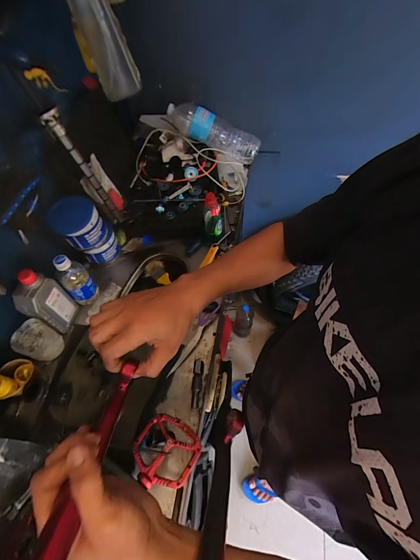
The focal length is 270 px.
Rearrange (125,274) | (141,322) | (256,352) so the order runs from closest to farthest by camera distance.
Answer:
1. (141,322)
2. (125,274)
3. (256,352)

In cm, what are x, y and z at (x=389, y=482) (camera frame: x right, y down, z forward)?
(12.5, 14.1, 18.7)

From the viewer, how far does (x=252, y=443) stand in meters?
0.514

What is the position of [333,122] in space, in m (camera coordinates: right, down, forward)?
(0.409, -0.519, 0.889)

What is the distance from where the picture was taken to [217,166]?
84.3 centimetres

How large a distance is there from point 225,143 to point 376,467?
89.3 centimetres

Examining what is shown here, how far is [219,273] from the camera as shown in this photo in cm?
38.9

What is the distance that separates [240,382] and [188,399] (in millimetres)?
858

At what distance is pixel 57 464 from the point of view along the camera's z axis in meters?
0.239

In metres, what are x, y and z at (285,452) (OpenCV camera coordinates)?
(0.108, 0.248, 0.387)

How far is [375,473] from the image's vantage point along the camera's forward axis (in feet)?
0.650

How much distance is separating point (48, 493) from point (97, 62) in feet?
1.670

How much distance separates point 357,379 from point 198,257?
560 mm

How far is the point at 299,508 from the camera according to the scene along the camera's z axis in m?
0.429

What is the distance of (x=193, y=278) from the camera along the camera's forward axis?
377 mm

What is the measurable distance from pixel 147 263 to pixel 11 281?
308 millimetres

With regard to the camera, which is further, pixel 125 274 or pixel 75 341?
pixel 125 274

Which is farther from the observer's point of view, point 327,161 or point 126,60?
point 327,161

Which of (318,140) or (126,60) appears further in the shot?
(318,140)

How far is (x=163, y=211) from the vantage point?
78.3 centimetres

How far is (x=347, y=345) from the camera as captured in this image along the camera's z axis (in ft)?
0.784

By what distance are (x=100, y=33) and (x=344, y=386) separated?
0.528 m

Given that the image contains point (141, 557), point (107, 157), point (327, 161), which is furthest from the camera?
point (327, 161)
